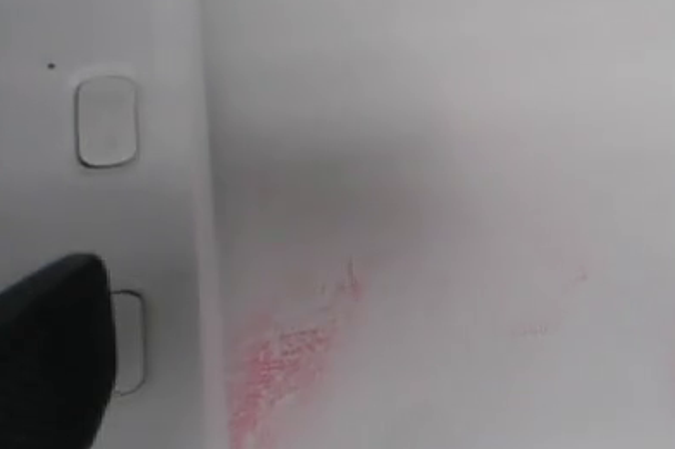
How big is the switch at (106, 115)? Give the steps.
Physical span ~ 1.8 cm
Opposite edges: (106, 76), (106, 167)
Span in pixels = 167 - 76 = 91 px
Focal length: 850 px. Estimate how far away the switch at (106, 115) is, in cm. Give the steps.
Distance from the camera = focal length * physical span / span in pixels = 850 * 1.8 / 91 = 16.8 cm
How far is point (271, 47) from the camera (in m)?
0.201
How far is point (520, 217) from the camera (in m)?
0.195
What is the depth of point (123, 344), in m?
0.154
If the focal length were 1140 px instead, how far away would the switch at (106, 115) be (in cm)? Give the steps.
Distance from the camera = focal length * physical span / span in pixels = 1140 * 1.8 / 91 = 22.5 cm
